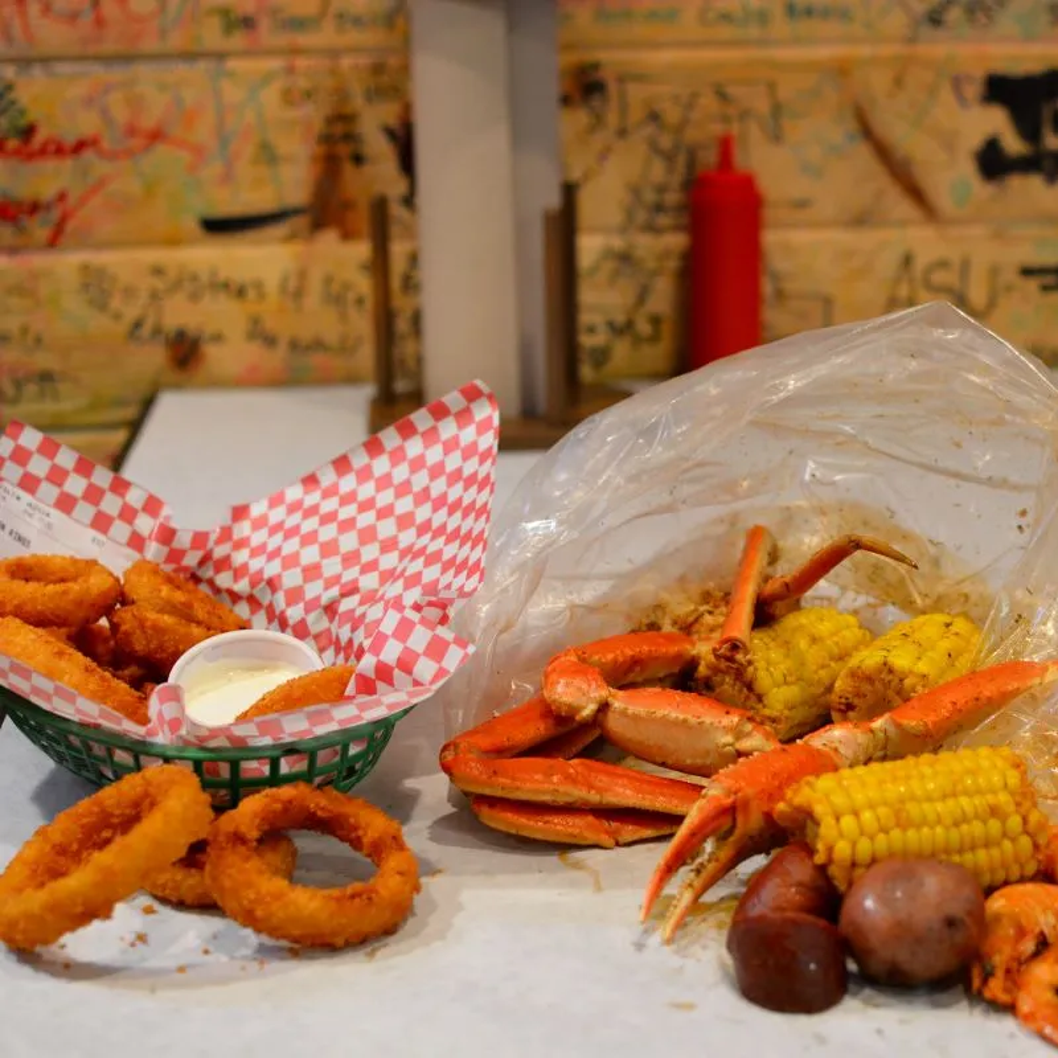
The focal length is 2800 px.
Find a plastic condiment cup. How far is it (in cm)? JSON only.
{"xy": [238, 671], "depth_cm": 109.0}
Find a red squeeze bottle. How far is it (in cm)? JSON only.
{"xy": [722, 261], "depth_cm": 161.9}
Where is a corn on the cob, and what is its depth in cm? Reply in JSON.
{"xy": [922, 813], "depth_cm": 98.1}
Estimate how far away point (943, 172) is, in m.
1.667
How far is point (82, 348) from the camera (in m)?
1.634
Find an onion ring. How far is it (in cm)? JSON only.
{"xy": [304, 901], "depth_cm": 96.9}
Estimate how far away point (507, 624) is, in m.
1.127
